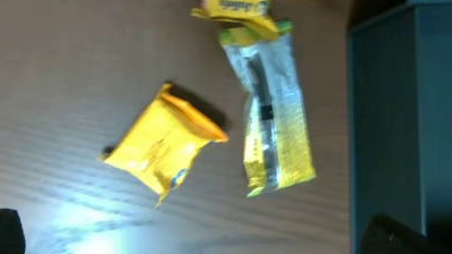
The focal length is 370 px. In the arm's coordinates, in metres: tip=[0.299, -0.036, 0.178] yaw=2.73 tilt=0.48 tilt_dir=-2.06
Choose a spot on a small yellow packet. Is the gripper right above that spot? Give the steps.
Small yellow packet: at (172, 132)
Where the gripper would land: (177, 153)
Error right in the image ≈ -0.003 m
Error up in the image ≈ 0.015 m
Image right, in the arm's axes = (cos(yaw), sin(yaw)) = (cos(2.73), sin(2.73)) = (-0.916, 0.400)
Image up, in the arm's axes = (-sin(yaw), cos(yaw)) = (-0.400, -0.916)
Move = error right × image right + error up × image up = -0.003 × (-0.916, 0.400) + 0.015 × (-0.400, -0.916) = (-0.003, -0.015) m
New position = tip + move = (0.299, -0.036) + (-0.003, -0.015) = (0.296, -0.051) m
Distance to move = √((-0.003)² + (-0.015)²) = 0.015 m
Lined up (within 0.02 m)? 0.015 < 0.02, so yes
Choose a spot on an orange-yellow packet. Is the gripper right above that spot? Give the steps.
Orange-yellow packet: at (235, 2)
Where the gripper would land: (177, 153)
Error right in the image ≈ 0.039 m
Error up in the image ≈ 0.105 m
Image right, in the arm's axes = (cos(yaw), sin(yaw)) = (cos(2.73), sin(2.73)) = (-0.916, 0.400)
Image up, in the arm's axes = (-sin(yaw), cos(yaw)) = (-0.400, -0.916)
Move = error right × image right + error up × image up = 0.039 × (-0.916, 0.400) + 0.105 × (-0.400, -0.916) = (-0.078, -0.081) m
New position = tip + move = (0.299, -0.036) + (-0.078, -0.081) = (0.221, -0.117) m
Distance to move = √((-0.078)² + (-0.081)²) = 0.112 m
Lined up (within 0.02 m)? 0.112 ≥ 0.02, so no
